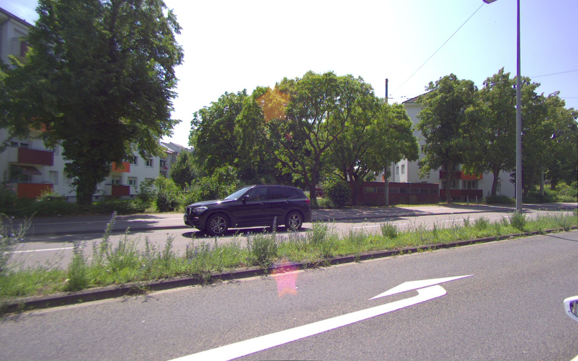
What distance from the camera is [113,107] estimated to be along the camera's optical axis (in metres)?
15.5

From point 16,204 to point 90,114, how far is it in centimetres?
517

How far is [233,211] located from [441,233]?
6.24 metres

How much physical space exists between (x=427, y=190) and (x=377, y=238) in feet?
91.4

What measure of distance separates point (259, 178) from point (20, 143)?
20625mm

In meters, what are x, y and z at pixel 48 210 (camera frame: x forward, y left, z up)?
(13.63, 11.16, -1.24)

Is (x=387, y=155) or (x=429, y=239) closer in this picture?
(x=429, y=239)

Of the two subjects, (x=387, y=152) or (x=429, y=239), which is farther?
(x=387, y=152)

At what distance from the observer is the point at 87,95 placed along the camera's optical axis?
1315cm

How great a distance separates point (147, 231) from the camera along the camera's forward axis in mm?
9869

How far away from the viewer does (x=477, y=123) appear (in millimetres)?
27036

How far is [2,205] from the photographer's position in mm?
13087

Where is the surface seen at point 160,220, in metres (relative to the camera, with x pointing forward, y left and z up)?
(12.22, 5.40, -1.51)

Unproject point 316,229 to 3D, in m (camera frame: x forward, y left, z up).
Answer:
(6.91, -0.59, -1.05)

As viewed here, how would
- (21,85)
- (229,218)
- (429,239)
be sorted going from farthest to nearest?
(21,85) → (229,218) → (429,239)

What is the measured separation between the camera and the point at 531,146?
30.7 m

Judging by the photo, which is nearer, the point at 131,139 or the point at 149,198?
the point at 149,198

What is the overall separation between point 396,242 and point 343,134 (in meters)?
15.5

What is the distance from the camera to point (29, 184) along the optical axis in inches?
938

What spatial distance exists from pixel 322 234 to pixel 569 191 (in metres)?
55.1

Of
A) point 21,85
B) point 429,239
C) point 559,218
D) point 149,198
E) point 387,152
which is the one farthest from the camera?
point 387,152

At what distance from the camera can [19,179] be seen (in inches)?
920

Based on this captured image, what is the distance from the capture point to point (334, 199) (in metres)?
22.1
